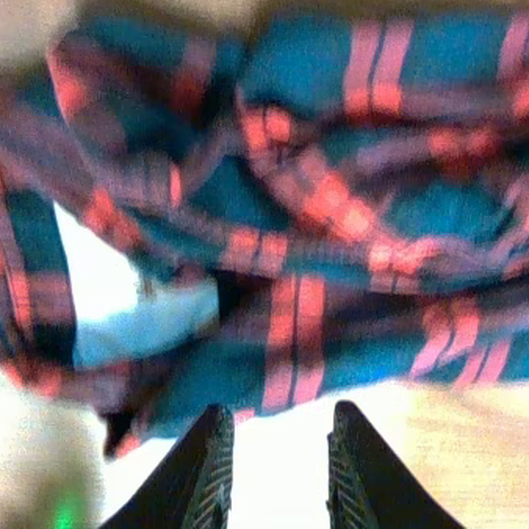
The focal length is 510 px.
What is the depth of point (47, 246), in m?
0.25
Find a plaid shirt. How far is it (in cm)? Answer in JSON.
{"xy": [393, 201], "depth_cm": 22.9}
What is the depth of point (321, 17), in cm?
22.5
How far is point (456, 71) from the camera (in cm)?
23.0
